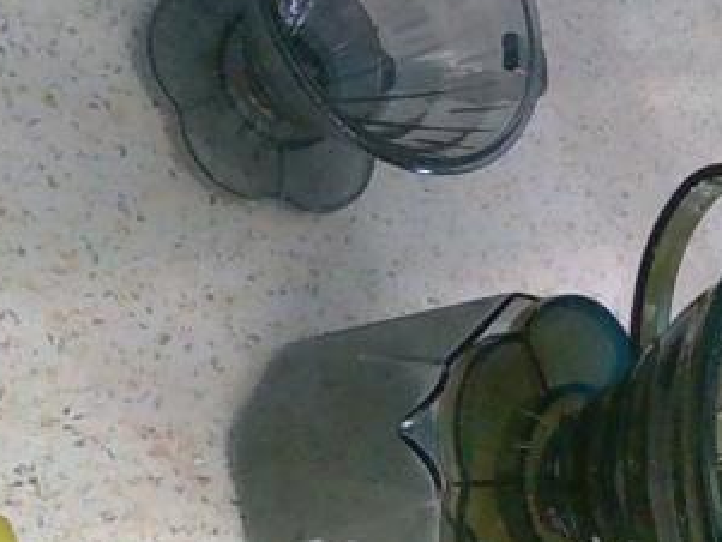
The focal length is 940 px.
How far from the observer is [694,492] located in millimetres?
160

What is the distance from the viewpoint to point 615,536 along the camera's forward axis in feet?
0.641

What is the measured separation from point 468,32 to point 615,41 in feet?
0.620

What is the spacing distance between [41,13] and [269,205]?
0.092 metres

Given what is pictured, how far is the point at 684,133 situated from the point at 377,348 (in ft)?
0.981

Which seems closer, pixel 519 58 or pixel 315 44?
pixel 519 58

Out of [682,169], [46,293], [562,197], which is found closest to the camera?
[46,293]

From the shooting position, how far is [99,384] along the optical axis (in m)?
0.278

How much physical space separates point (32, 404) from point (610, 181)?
0.283 metres

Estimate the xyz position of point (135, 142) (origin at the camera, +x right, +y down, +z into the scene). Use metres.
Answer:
(-0.069, -0.040, 0.298)

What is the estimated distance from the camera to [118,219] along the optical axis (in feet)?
0.952

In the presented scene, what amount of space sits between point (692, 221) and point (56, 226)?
17.7cm

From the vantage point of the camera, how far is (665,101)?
481 millimetres

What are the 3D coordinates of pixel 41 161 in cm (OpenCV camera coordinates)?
(-9.2, -3.2, 28.0)

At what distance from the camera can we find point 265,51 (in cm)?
25.6

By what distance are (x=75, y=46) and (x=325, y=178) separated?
0.089m

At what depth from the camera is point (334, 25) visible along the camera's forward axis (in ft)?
1.052

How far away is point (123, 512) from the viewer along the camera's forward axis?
275mm

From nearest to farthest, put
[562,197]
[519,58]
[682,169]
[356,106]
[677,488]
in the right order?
[677,488]
[519,58]
[356,106]
[562,197]
[682,169]

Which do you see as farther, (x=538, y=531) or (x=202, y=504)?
(x=202, y=504)

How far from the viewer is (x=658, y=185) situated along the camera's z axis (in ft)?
1.514

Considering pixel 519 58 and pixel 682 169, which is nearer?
pixel 519 58

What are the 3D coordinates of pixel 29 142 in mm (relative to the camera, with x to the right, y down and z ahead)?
(-95, -37, 278)
